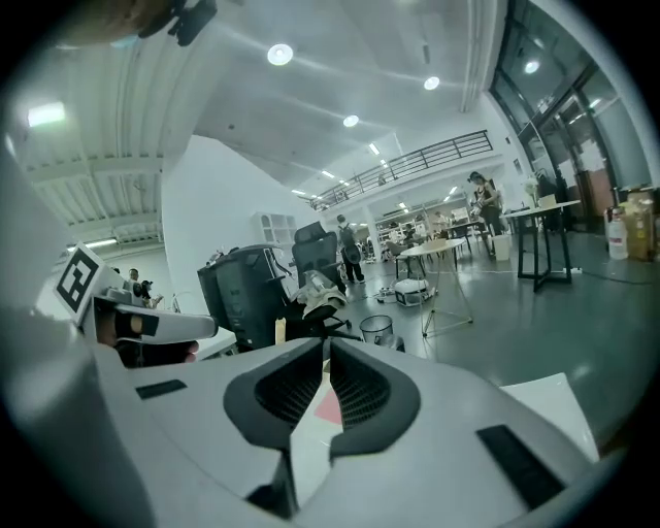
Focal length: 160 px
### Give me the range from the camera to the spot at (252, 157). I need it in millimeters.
It's about 5420 mm away.

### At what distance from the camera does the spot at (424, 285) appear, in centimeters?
Its depth is about 166.4 cm.

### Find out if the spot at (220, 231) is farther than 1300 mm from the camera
yes

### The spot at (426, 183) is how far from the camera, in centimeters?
About 440.5 cm.

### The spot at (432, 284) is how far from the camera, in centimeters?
I'd say 209.0 cm.

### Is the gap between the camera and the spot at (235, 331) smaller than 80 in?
yes

